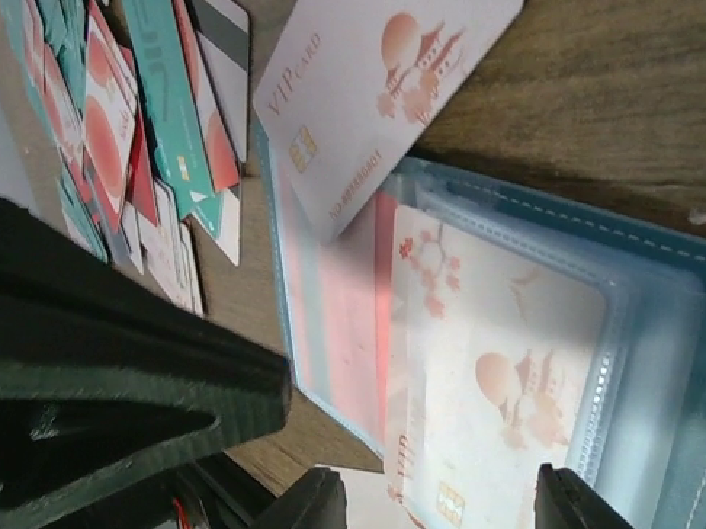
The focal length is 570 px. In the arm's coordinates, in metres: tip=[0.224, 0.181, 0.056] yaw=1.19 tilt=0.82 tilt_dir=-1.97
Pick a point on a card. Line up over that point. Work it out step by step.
Card: pixel (384, 45)
Spot straight below the gripper: (550, 425)
Error right in the picture ≈ -0.059 m
Error up in the picture ≈ 0.070 m
Picture right, in the arm's axes = (cos(yaw), sin(yaw)) = (cos(1.19), sin(1.19)) = (0.372, 0.928)
Picture up, in the arm's axes = (-sin(yaw), cos(yaw)) = (-0.928, 0.372)
Move = error right * picture right + error up * picture up = -0.059 * (0.372, 0.928) + 0.070 * (-0.928, 0.372) = (-0.087, -0.029) m
Goal = tip + move = (0.224, 0.181) + (-0.087, -0.029) = (0.137, 0.152) m
Distance to move = sqrt((-0.087)^2 + (-0.029)^2) = 0.092 m
Lined up before the move (within 0.02 m)? 0.092 >= 0.02, so no
